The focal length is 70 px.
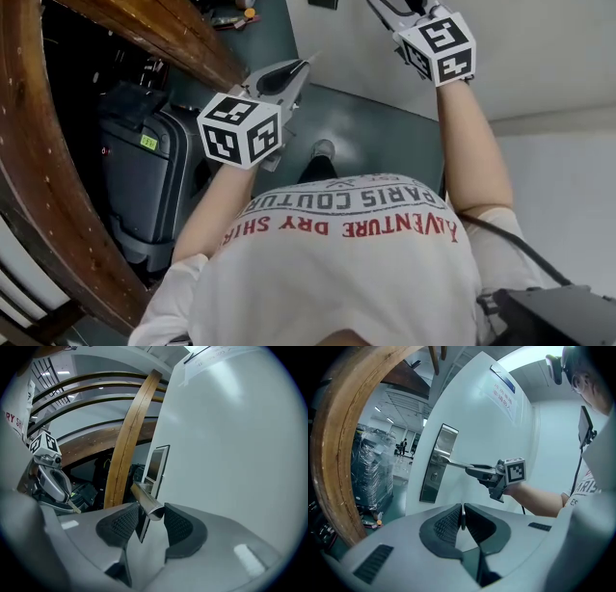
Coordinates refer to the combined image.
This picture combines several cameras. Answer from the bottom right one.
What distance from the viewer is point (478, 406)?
28.9cm

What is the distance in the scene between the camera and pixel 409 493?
0.258m

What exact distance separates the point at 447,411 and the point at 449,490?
34.7cm

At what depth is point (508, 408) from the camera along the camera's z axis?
1.196 feet

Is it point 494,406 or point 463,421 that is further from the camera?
point 494,406

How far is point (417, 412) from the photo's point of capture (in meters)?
2.242

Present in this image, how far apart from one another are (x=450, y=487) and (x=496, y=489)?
198 millimetres

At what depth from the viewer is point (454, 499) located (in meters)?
0.353

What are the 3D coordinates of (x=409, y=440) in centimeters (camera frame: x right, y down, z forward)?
(-318.0, -175.0, 368.0)

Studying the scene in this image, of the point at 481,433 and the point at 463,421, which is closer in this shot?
the point at 463,421

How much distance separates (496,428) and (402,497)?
2.175 meters

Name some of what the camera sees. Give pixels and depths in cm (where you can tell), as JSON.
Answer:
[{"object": "white door", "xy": [490, 428], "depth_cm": 34.6}, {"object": "key", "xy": [462, 517]}, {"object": "metal lock plate", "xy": [437, 466], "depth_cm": 27.6}]

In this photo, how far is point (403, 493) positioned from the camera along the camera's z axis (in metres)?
1.531

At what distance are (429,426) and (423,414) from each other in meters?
3.236

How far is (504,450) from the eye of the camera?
1.383ft

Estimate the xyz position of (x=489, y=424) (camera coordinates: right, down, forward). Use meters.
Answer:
(0.145, -0.240, 0.336)

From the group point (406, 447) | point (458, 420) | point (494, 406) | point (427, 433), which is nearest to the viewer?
point (427, 433)

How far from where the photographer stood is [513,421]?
410mm
